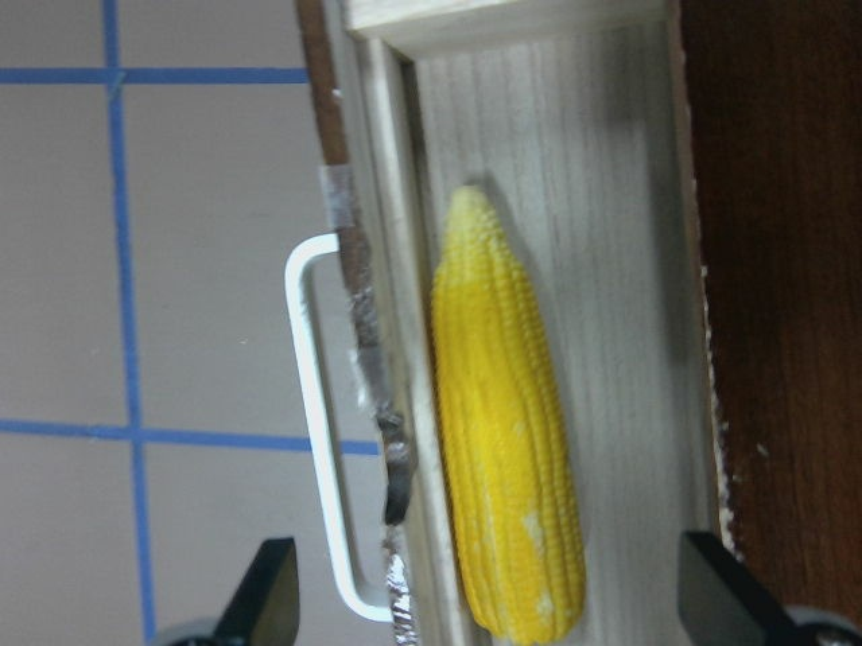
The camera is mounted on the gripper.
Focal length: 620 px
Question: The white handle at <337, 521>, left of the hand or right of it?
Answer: left

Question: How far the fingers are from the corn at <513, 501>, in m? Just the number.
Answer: 0.077

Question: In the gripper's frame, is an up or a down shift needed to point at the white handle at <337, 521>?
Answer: down

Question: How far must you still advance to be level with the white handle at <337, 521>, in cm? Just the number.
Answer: 10.4

